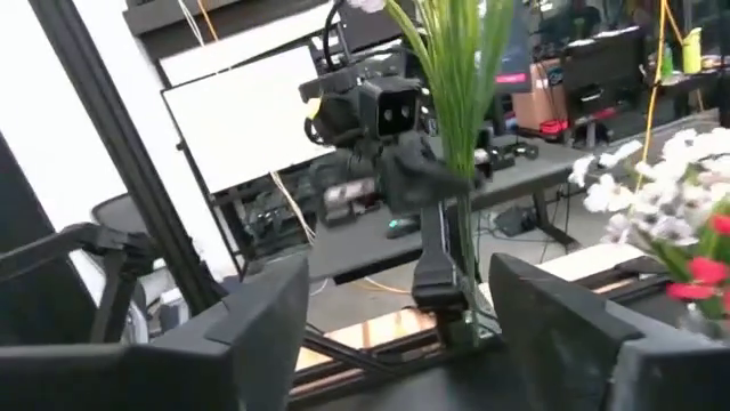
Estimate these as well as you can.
The distance from the camera to point (710, 363) is 0.05 metres.
The z-distance from the camera to point (134, 54) is 3.04 metres.
Point (268, 130) lies at roughly 3.21 metres from the camera.
The range from the camera to point (217, 232) is 3.37 metres.
Point (148, 118) has a depth from the camera of 3.05 metres.
Relative to the camera, point (550, 268) sits at a depth of 0.76 metres.
Relative to the camera, point (548, 155) sits at a depth of 0.99 metres.
